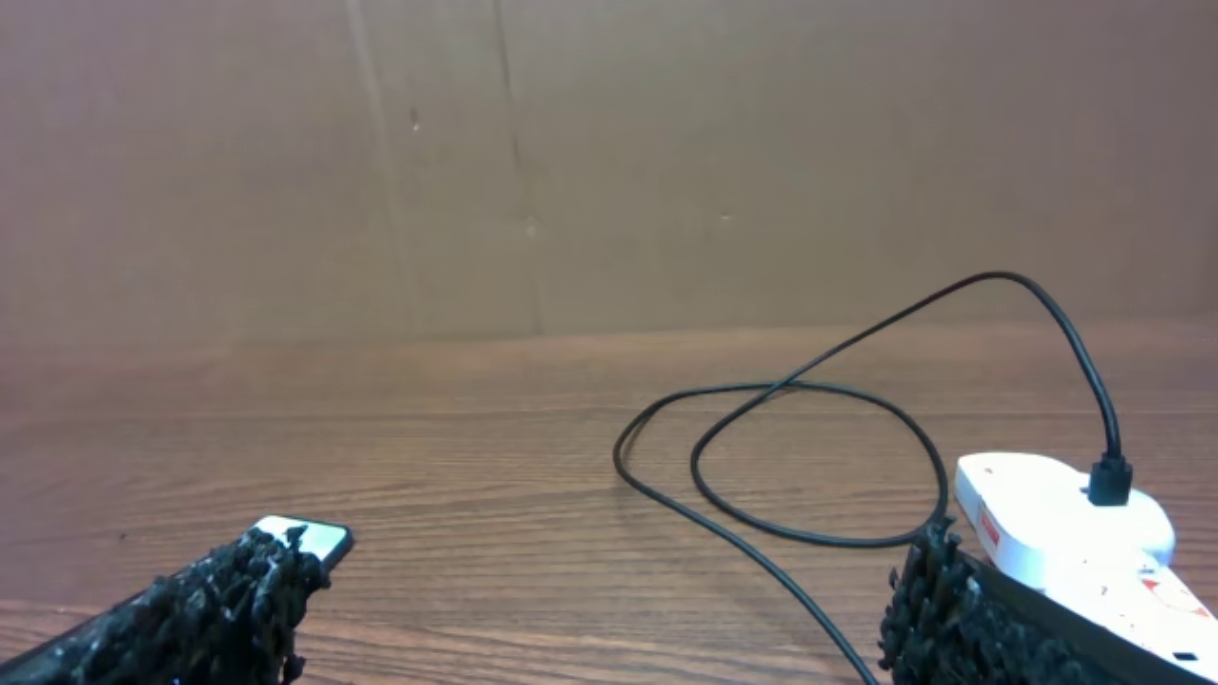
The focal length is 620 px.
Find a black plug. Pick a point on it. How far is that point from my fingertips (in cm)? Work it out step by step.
Where the fingertips would meet: at (602, 566), depth ≈ 9.5 cm
Black plug: at (1110, 486), depth ≈ 26.7 cm
Forward = object depth - fingertip depth = 26.7 - 9.5 = 17.2 cm
Right of the fingertips ≈ 22.1 cm
Down from the fingertips ≈ 2.9 cm
Total distance = √(forward² + right² + down²) = √(17.2² + 22.1² + 2.9²) = 28.2 cm
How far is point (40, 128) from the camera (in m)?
0.650
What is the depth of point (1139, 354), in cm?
48.2
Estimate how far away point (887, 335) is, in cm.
55.4
